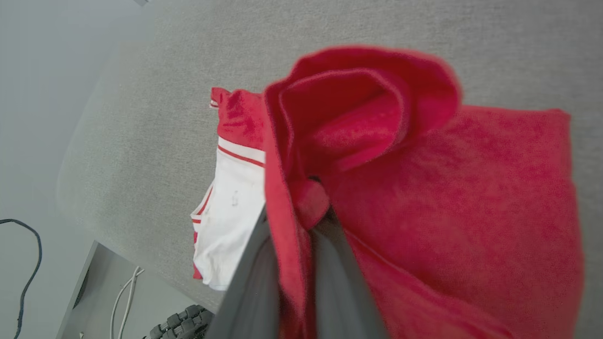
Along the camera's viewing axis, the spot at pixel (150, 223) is 12.1 inches out.
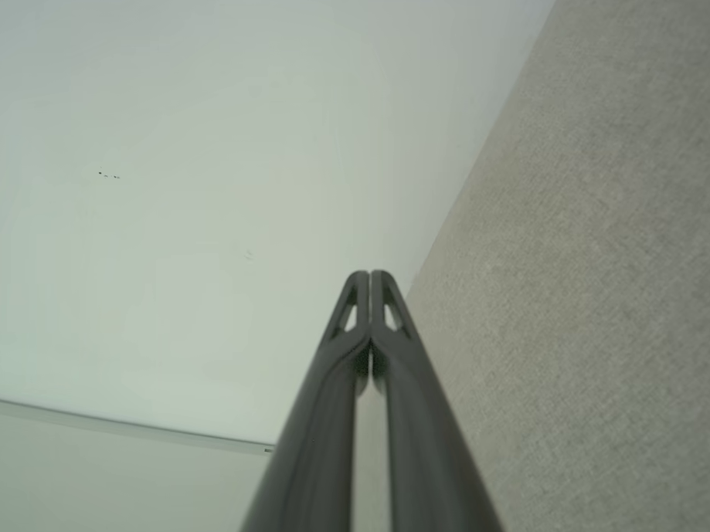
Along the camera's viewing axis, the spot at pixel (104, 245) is 26.8 inches out.
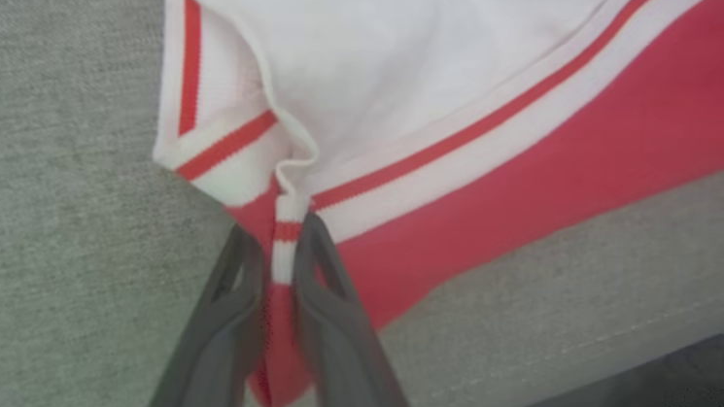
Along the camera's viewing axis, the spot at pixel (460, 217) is 5.1 inches out.
